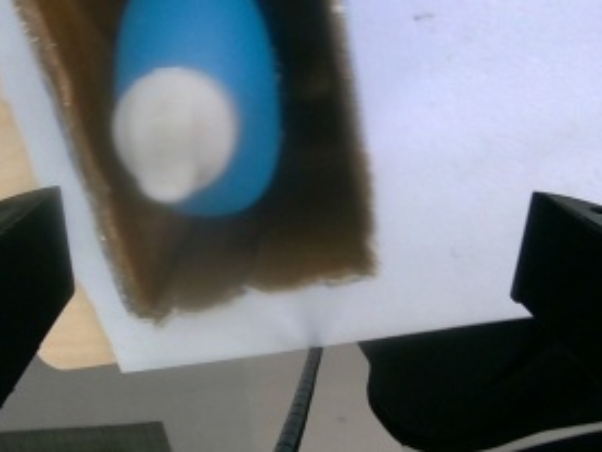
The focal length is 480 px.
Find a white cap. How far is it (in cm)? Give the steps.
Position in the image: (175, 119)
Edges: (127, 165), (228, 93)
Apparent span = √((228 - 127)² + (165 - 93)²) = 124 px
Actual span ≈ 3.3 cm
Depth = focal length · actual span / apparent span = 480 · 3.3 / 124 = 12.8 cm
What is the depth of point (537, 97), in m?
0.291
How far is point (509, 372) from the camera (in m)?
0.474
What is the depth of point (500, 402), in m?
0.477
